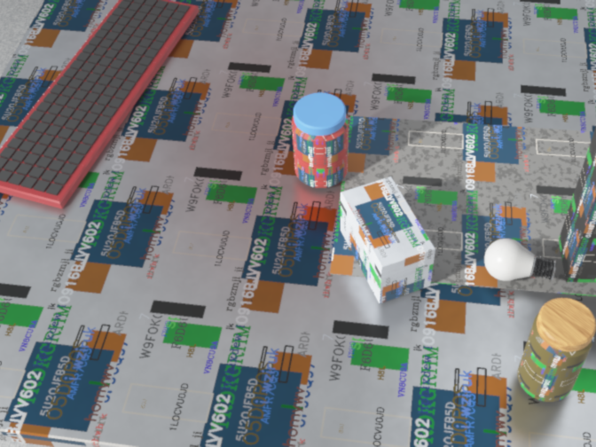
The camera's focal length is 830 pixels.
i need the depth for the bulb @ [515, 262]
0.95 meters.

Which has more distance from the camera: the jar @ [556, 348] or the keyboard @ [87, 102]?
The keyboard.

how far away is the surface at [145, 23] from the camera in this shot
1.30 meters.

